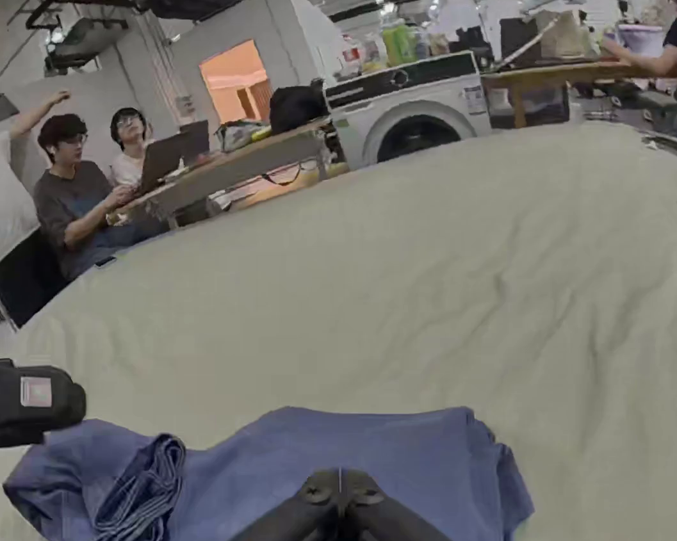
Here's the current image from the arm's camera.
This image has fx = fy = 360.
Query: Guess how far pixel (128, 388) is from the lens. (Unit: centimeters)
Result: 38.8 centimeters
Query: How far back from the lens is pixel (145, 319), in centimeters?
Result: 56.6 centimeters
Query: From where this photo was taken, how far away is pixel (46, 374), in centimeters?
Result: 17.5 centimeters
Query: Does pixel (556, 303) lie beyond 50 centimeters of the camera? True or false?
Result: False
